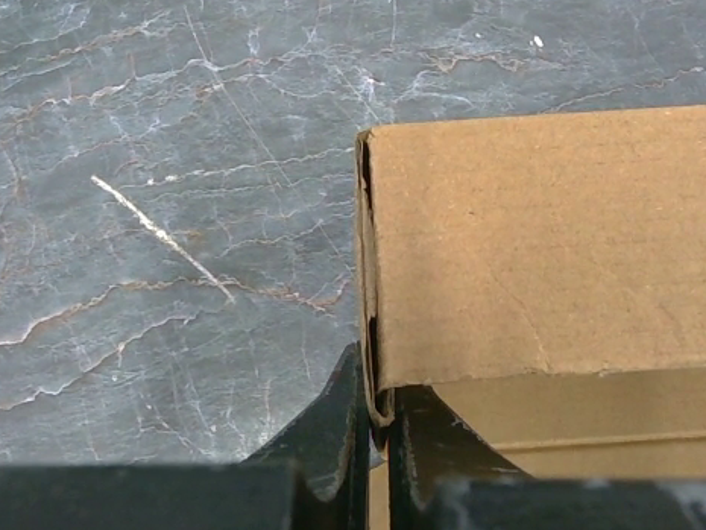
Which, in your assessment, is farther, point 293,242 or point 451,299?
point 293,242

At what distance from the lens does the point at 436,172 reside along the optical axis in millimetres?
101

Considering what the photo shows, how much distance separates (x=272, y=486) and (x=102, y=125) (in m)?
0.21

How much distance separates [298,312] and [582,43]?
141 mm

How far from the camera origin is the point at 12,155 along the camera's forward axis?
0.22 metres

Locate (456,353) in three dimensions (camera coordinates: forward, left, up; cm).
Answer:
(9.0, -1.6, -1.4)

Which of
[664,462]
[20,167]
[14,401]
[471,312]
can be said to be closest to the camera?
[471,312]

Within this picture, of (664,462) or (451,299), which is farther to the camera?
(664,462)

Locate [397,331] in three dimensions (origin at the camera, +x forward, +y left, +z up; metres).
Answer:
(0.093, -0.007, -0.010)

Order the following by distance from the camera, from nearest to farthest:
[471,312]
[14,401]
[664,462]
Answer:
[471,312] → [664,462] → [14,401]

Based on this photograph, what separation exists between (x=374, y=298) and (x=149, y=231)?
13.3 cm

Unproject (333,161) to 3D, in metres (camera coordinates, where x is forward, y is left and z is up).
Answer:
(0.209, 0.007, 0.036)

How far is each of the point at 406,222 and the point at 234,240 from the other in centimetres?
11.6

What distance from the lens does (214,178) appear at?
0.690ft

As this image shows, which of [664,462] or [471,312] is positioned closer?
[471,312]

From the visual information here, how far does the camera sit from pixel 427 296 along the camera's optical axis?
9.4cm

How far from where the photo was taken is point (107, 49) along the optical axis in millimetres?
229

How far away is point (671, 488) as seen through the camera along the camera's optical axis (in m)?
0.03

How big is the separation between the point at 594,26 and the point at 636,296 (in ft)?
0.53

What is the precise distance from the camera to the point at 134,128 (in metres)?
0.22

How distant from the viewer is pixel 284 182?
0.21 meters

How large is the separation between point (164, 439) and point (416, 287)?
0.415ft

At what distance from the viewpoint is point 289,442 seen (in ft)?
0.28
